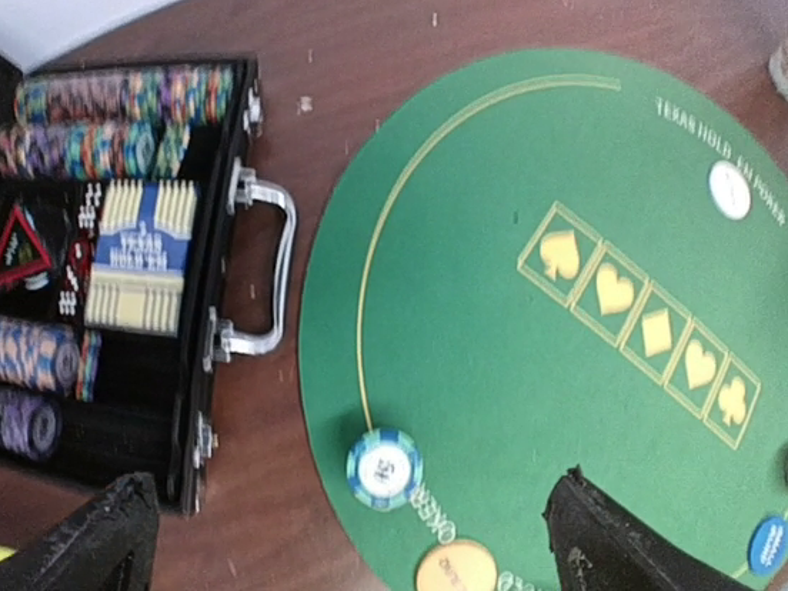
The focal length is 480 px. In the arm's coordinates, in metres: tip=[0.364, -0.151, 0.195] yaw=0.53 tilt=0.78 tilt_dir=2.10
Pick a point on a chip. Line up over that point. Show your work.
Chip: pixel (383, 461)
Where the gripper would land: (355, 462)
Offset right in the image ~ 0.014 m
Offset up in the image ~ 0.000 m
Image right, in the arm's axes = (cos(yaw), sin(yaw)) = (cos(0.53), sin(0.53)) = (0.863, 0.506)
Image up, in the arm's axes = (-sin(yaw), cos(yaw)) = (-0.506, 0.863)
Move = offset right * image right + offset up * image up = 0.014 * (0.863, 0.506) + 0.000 * (-0.506, 0.863) = (0.012, 0.007) m
Goal = tip + move = (0.364, -0.151) + (0.012, 0.007) = (0.376, -0.144) m
Length of the move = sqrt(0.012**2 + 0.007**2) = 0.014 m
Already lined up (within 0.02 m)? 0.014 < 0.02, so yes
